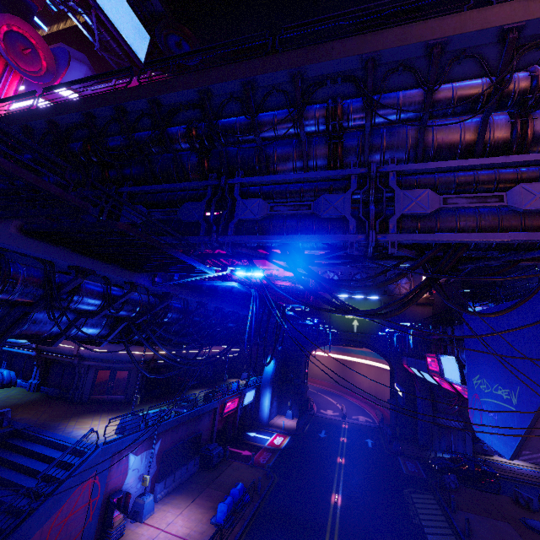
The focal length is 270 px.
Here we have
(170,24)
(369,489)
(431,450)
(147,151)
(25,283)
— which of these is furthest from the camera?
(431,450)

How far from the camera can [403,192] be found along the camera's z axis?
7723 millimetres

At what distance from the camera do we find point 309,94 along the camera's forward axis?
27.7 ft

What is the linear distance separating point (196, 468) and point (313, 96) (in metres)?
26.1

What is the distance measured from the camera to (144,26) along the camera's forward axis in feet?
105

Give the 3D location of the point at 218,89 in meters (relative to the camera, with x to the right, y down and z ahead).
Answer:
(-1.62, -5.71, 8.55)

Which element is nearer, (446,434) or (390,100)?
(390,100)

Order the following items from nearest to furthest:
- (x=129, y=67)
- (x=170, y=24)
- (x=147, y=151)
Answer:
(x=147, y=151) → (x=129, y=67) → (x=170, y=24)

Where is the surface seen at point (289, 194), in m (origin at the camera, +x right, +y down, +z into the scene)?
(0.68, -2.60, 9.30)

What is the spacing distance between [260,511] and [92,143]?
23079mm

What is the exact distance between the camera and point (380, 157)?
28.3ft

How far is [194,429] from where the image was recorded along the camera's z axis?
2239 cm

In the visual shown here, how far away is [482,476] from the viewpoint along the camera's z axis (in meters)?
25.0

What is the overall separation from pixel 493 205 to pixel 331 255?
4.35m

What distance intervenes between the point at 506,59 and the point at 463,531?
26031mm

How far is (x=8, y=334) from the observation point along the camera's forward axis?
5.89 meters

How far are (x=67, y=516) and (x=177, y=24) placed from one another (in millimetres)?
42173

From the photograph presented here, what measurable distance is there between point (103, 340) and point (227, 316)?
23.1ft

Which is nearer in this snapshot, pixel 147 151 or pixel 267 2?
pixel 147 151

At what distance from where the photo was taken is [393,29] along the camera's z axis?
696 cm

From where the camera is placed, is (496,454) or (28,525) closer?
(28,525)

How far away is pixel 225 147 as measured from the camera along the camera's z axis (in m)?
10.5

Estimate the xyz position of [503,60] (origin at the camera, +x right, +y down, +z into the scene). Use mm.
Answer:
(5529, -4969, 6398)
